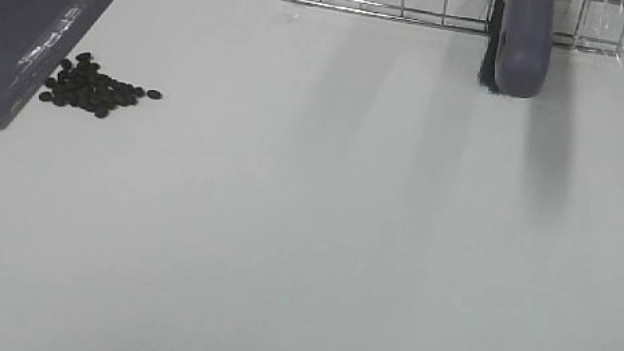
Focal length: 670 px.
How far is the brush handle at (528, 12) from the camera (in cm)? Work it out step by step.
Physical span ≈ 2.8 cm
Edges: (504, 10), (553, 15)
Apparent span = sqrt((553 - 504)^2 + (15 - 10)^2) = 49 px
Depth = focal length * physical span / apparent span = 670 * 2.8 / 49 = 38.3 cm
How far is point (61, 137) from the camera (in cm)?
48.4
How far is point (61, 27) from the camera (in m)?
0.557
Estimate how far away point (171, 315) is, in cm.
39.7
